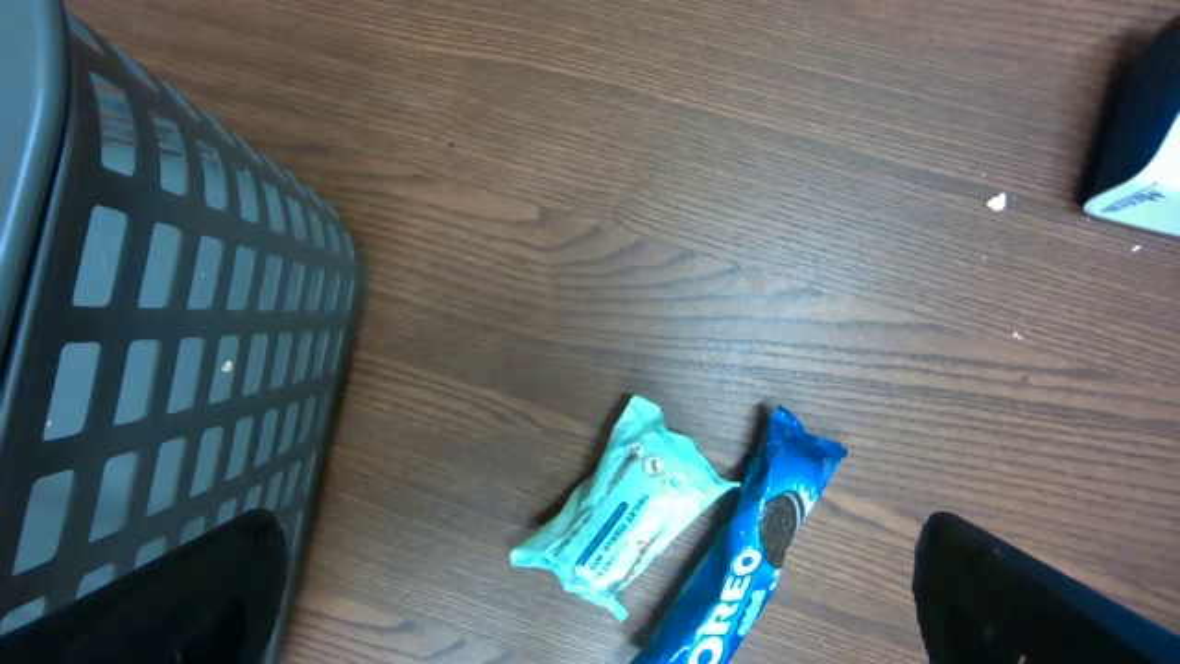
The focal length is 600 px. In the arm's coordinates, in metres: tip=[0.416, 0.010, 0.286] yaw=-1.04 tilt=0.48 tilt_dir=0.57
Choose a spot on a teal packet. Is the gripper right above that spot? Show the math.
Teal packet: pixel (653, 486)
Going straight down, the gripper lands at: (601, 395)
Gap right in the image: about 0.032 m
Gap up in the image: about -0.051 m
Image right, in the arm's axes = (cos(yaw), sin(yaw)) = (cos(-1.04), sin(-1.04)) = (0.506, -0.862)
Image up, in the arm's axes = (-sin(yaw), cos(yaw)) = (0.862, 0.506)
Move = gap right * image right + gap up * image up = 0.032 * (0.506, -0.862) + (-0.051) * (0.862, 0.506) = (-0.028, -0.053) m
New position = tip + move = (0.416, 0.010) + (-0.028, -0.053) = (0.388, -0.043) m
Length of the move = sqrt((-0.028)^2 + (-0.053)^2) = 0.060 m
Lined up (within 0.02 m)? 0.060 >= 0.02, so no
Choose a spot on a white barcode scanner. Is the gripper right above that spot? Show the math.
White barcode scanner: pixel (1132, 177)
Going straight down, the gripper lands at: (601, 395)
Gap right in the image: about 0.290 m
Gap up in the image: about 0.127 m
Image right, in the arm's axes = (cos(yaw), sin(yaw)) = (cos(-1.04), sin(-1.04)) = (0.506, -0.862)
Image up, in the arm's axes = (-sin(yaw), cos(yaw)) = (0.862, 0.506)
Move = gap right * image right + gap up * image up = 0.290 * (0.506, -0.862) + 0.127 * (0.862, 0.506) = (0.256, -0.186) m
New position = tip + move = (0.416, 0.010) + (0.256, -0.186) = (0.672, -0.176) m
Length of the move = sqrt(0.256^2 + (-0.186)^2) = 0.316 m
Lined up (within 0.02 m)? 0.316 >= 0.02, so no
